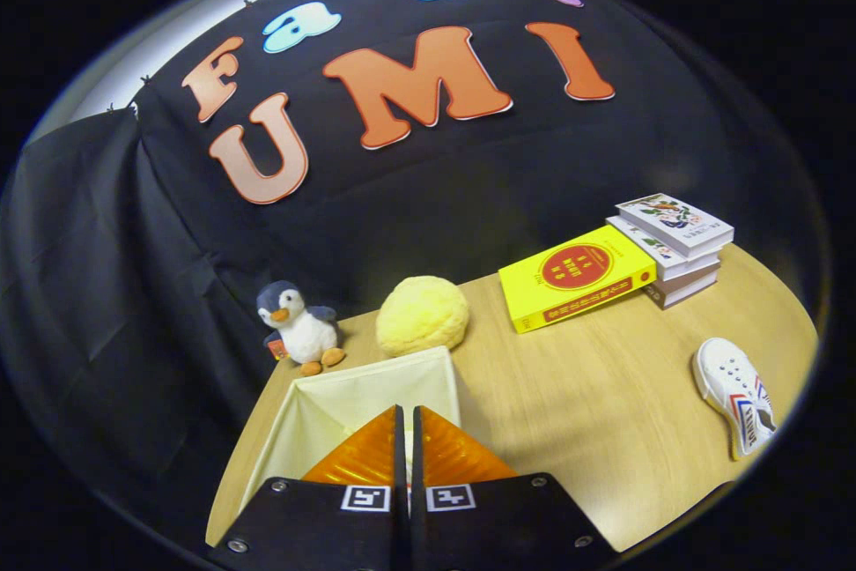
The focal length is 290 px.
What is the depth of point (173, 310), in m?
0.728
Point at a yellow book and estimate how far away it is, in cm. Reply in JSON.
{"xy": [566, 280], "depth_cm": 42.9}
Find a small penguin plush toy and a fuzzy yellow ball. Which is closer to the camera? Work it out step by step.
Small penguin plush toy: pixel (304, 324), depth ≈ 56.1 cm
Fuzzy yellow ball: pixel (425, 315), depth ≈ 43.5 cm
Depths: 43.5 < 56.1
Closer to the camera: fuzzy yellow ball
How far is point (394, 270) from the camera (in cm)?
77.3
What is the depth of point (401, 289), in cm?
47.1
